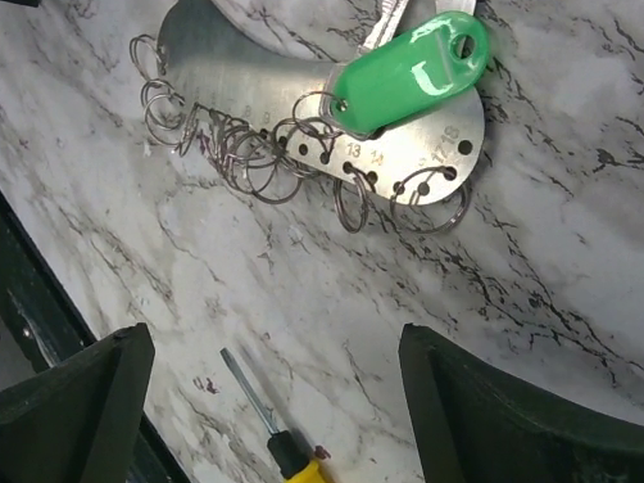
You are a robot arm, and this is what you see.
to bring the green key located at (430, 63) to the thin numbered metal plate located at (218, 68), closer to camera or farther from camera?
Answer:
farther
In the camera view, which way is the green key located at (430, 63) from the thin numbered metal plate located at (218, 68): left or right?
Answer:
right
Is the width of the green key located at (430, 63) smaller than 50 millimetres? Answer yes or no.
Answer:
yes
